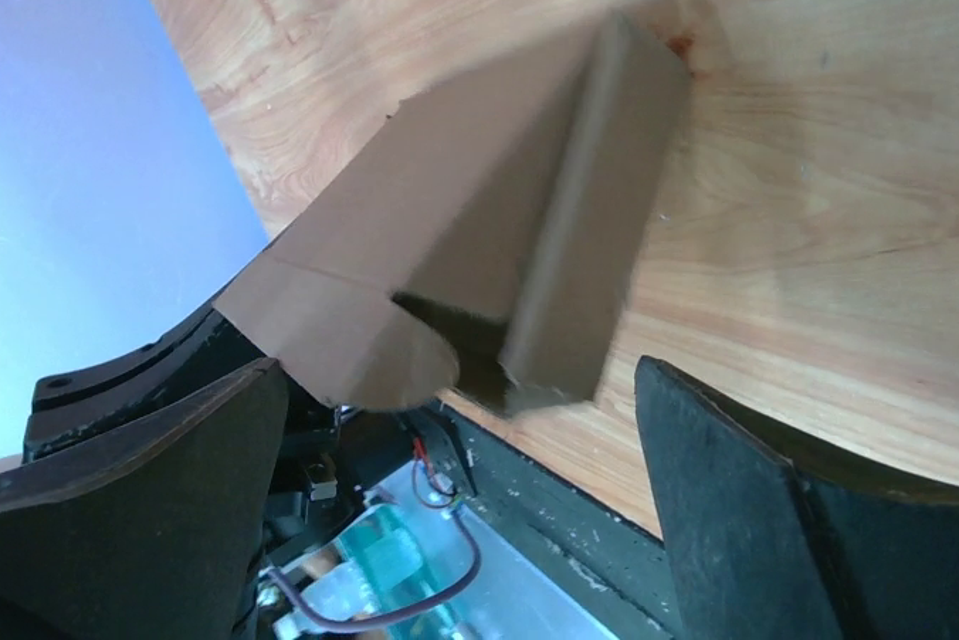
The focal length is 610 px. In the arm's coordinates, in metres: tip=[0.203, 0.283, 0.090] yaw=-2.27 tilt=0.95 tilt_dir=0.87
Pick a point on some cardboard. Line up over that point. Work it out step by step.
Cardboard: pixel (439, 281)
Where the gripper would land: (661, 233)
Error right in the image ≈ 0.001 m
Error up in the image ≈ 0.033 m (measured parallel to the ground, though from here the point appears below the landing spot)
Image right, in the arm's axes = (cos(yaw), sin(yaw)) = (cos(-2.27), sin(-2.27)) = (-0.644, -0.765)
Image up, in the arm's axes = (-sin(yaw), cos(yaw)) = (0.765, -0.644)
Move = error right · image right + error up · image up = 0.001 · (-0.644, -0.765) + 0.033 · (0.765, -0.644) = (0.025, -0.022) m
Target = tip + move = (0.203, 0.283) + (0.025, -0.022) = (0.228, 0.261) m
Distance to move = √(0.025² + (-0.022)²) = 0.033 m
Already lined up (within 0.02 m)? 0.033 ≥ 0.02, so no
